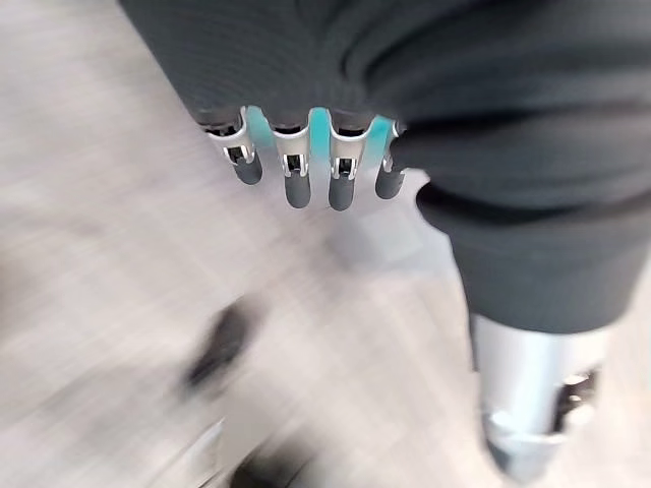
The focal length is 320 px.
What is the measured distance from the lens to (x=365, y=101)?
0.067 meters

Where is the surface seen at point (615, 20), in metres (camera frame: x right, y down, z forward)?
(0.032, -0.027, 0.035)

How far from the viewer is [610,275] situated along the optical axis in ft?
0.190

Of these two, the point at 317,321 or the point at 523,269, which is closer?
the point at 523,269

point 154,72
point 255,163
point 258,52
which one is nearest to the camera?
point 258,52

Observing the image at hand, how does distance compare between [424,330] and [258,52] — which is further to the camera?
[424,330]

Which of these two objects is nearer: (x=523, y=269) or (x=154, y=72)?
(x=523, y=269)

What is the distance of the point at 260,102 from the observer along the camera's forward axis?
0.254ft

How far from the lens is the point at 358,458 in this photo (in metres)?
0.563

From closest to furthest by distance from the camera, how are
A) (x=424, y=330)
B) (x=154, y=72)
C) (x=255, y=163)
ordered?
(x=255, y=163) → (x=154, y=72) → (x=424, y=330)

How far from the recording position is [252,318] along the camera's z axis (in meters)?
0.485

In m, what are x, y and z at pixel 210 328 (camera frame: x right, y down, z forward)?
(-0.175, 0.095, 0.453)

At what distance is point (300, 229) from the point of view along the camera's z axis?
0.536m

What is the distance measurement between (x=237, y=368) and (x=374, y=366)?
25.6 centimetres

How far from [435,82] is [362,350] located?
56.6 cm

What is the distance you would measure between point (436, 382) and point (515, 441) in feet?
2.043

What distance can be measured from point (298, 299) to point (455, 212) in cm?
47.2

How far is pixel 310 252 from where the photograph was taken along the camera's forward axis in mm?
543

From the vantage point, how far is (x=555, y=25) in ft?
0.121

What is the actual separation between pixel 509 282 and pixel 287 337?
1.552 feet

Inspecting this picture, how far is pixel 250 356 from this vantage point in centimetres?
48.0

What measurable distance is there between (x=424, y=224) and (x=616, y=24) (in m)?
0.412

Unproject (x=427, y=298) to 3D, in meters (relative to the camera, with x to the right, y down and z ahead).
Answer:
(0.205, 0.077, 0.678)
